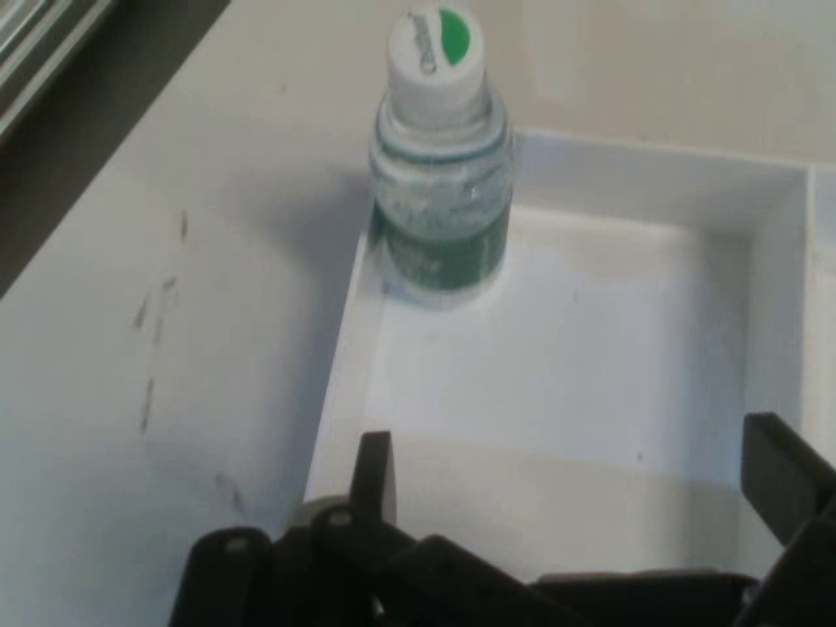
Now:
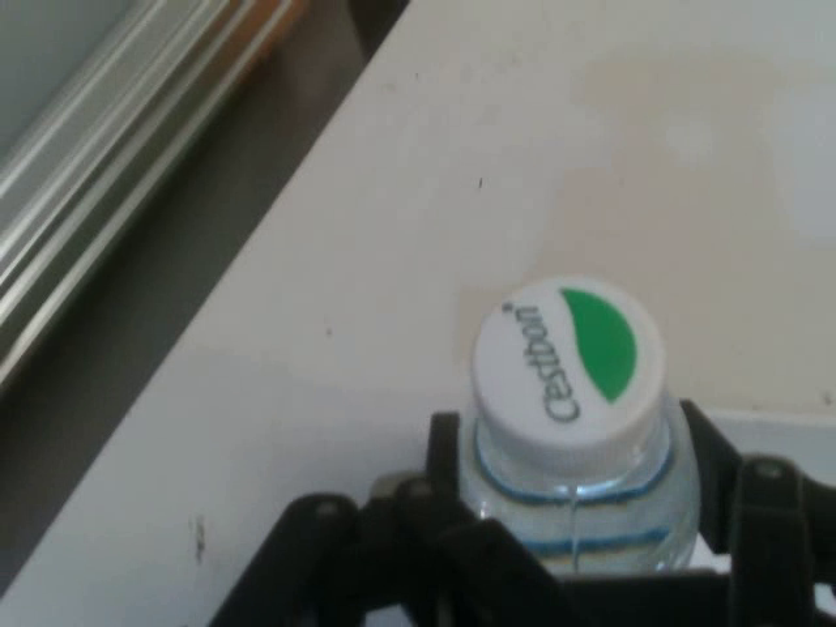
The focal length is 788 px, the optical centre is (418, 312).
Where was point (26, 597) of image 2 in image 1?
[47, 262]
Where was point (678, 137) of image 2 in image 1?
out of view
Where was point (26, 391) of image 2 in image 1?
[21, 139]
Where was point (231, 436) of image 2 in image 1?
[200, 163]
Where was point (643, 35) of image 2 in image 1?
out of view
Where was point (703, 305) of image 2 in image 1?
[549, 93]
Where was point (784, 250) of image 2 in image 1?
[612, 58]
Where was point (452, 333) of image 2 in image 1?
[369, 102]
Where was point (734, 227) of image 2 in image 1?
[580, 40]
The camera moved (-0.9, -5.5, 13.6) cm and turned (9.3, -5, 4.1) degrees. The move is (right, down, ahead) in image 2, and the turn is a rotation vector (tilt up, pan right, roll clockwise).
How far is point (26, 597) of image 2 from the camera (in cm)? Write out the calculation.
Same point in image 1: (47, 262)
Lens distortion: small
Corrected for the turn = (47, 262) rotated by (-9.3, 5, -4.1) degrees = (128, 413)
Disparity in y = 413 - 597 = -184 px
Pixels from centre = 413 - 312 = 101 px
Depth = (focal length * move down - pixels from centre * move ahead) / disparity = (788 * (-5.5) - 101 * 13.6) / (-184) = (-4334 - 1373.6) / (-184) = -5707.6 / (-184) = 31.0 cm
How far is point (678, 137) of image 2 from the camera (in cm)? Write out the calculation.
Same point in image 1: out of view, so can't triangulate
Depth ≈ 37.3 cm
